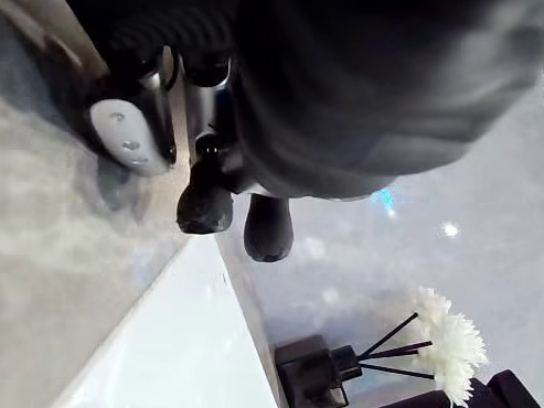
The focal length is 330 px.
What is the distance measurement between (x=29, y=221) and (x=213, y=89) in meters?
0.063

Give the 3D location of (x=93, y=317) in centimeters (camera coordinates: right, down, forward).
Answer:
(-4.5, 2.8, 8.2)

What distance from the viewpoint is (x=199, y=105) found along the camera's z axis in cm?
11.0

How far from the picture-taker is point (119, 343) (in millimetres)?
92

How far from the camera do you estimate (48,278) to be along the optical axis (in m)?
0.069

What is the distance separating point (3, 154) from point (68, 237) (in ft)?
0.078

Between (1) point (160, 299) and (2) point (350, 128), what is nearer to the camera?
(2) point (350, 128)

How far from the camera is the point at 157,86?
0.090 m

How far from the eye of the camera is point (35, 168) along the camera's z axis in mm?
71

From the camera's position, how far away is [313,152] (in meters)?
0.067

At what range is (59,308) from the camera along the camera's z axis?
7.1cm

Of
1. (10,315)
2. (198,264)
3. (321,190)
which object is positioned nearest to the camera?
(10,315)

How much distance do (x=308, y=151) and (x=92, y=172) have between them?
0.211 ft

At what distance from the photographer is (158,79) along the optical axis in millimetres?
89

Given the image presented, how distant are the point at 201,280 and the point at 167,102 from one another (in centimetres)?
9.9

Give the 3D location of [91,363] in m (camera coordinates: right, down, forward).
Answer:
(-0.046, 0.040, 0.083)
